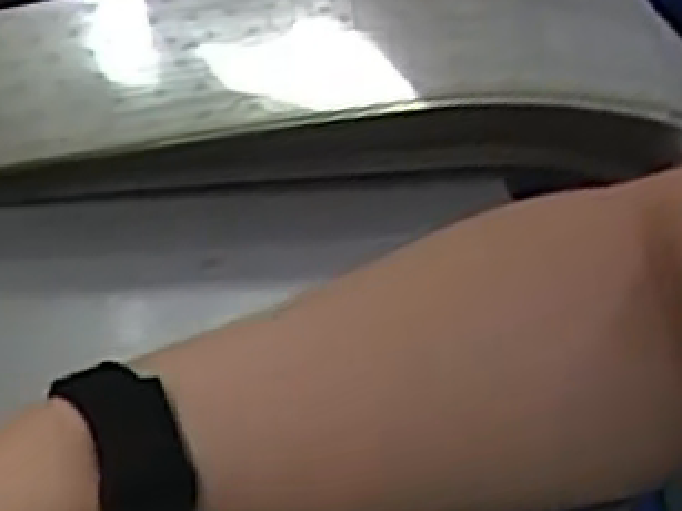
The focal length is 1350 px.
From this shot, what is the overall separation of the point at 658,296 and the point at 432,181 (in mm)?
184

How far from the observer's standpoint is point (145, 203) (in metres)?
0.606

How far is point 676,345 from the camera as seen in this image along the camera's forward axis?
42.5 centimetres

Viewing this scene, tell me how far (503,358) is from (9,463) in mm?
151

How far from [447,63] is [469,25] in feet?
0.149

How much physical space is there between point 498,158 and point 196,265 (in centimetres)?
13.8

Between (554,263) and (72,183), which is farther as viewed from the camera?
(72,183)

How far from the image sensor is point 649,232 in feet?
1.423

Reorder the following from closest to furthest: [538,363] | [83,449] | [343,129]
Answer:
[83,449] < [538,363] < [343,129]

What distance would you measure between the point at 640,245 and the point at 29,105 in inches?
11.81

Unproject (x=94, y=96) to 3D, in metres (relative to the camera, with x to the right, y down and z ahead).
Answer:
(-0.112, -0.072, 0.604)

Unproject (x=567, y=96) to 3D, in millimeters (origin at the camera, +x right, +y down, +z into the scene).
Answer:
(97, -68, 591)

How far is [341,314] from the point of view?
41.6cm

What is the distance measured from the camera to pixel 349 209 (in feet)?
1.958

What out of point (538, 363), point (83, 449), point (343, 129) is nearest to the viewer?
point (83, 449)

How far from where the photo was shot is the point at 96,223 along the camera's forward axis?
60.8cm

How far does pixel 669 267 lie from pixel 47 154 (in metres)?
0.284

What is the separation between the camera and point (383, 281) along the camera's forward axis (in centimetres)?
42.8

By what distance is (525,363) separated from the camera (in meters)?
0.416

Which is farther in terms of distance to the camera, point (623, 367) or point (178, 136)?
point (178, 136)

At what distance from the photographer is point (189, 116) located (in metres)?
0.584

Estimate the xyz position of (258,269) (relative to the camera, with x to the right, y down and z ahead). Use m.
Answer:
(-0.035, 0.006, 0.576)

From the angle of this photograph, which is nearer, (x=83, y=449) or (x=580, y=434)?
(x=83, y=449)
